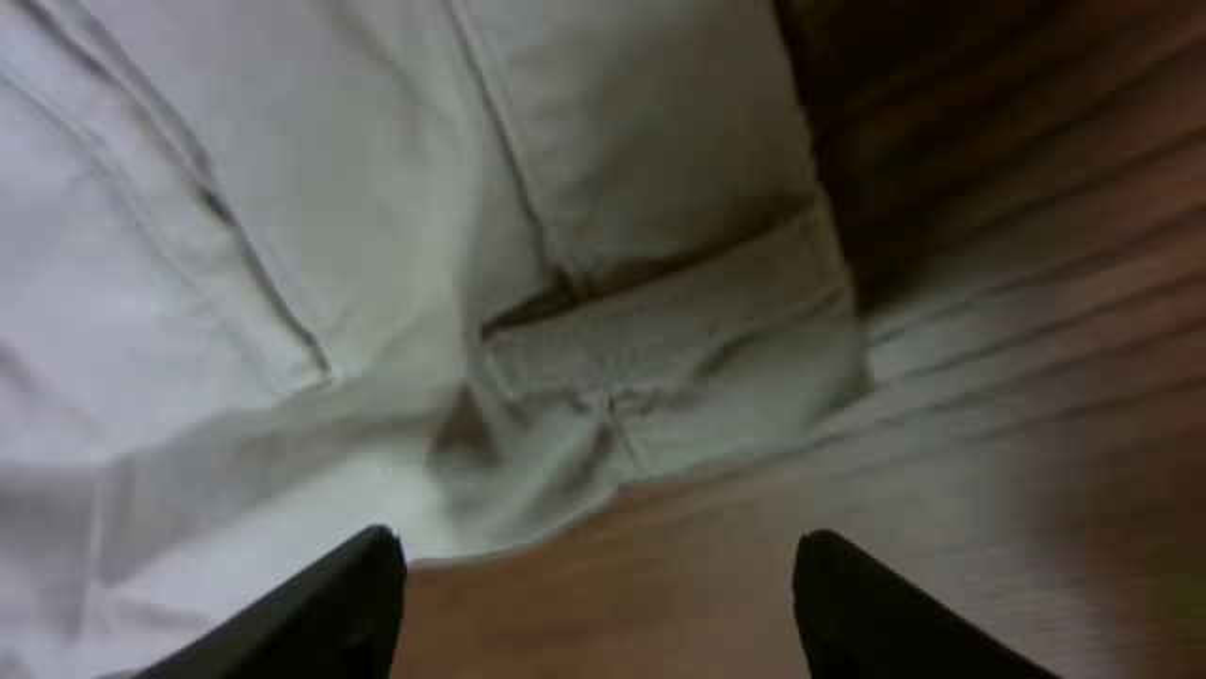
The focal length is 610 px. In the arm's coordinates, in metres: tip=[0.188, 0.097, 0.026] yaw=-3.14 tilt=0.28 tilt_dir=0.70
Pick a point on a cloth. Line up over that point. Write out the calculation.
Cloth: pixel (424, 285)
Where the gripper would land: (613, 496)
Offset right in the image ≈ -0.037 m
Offset up in the image ≈ 0.030 m
Image right, in the arm's axes = (cos(yaw), sin(yaw)) = (cos(-3.14), sin(-3.14)) = (-1.000, -0.002)
Image up, in the arm's axes = (-sin(yaw), cos(yaw)) = (0.002, -1.000)
Move = offset right × image right + offset up × image up = -0.037 × (-1.000, -0.002) + 0.030 × (0.002, -1.000) = (0.037, -0.030) m
New position = tip + move = (0.188, 0.097) + (0.037, -0.030) = (0.225, 0.067) m
Length of the move = √(0.037² + (-0.030)²) = 0.048 m
Lined up before the move (within 0.02 m)? 0.048 ≥ 0.02, so no
